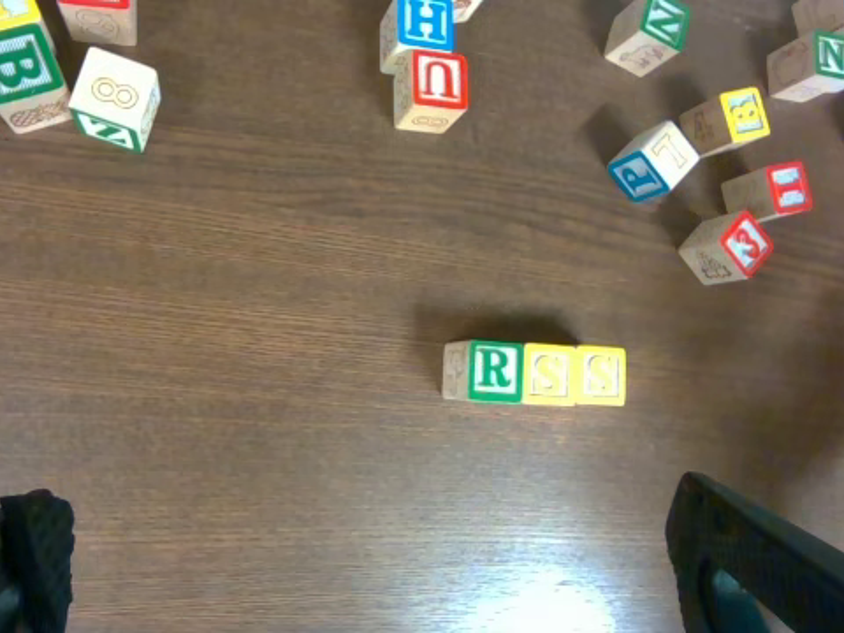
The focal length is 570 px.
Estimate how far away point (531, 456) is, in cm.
31.8
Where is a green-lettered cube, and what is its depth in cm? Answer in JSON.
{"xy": [482, 368], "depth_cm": 28.1}
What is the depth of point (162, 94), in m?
0.285
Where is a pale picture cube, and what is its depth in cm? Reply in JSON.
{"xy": [658, 157], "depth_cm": 32.0}
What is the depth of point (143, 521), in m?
0.265
